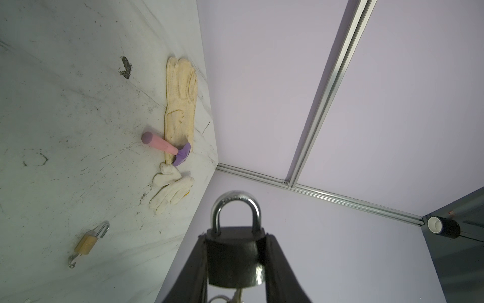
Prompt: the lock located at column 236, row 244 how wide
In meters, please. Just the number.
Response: 0.032

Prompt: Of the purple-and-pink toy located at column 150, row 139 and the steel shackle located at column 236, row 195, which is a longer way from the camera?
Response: purple-and-pink toy

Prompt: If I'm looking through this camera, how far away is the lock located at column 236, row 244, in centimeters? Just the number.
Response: 8.9

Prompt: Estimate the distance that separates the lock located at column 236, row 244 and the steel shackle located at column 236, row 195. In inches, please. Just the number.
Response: 0.9

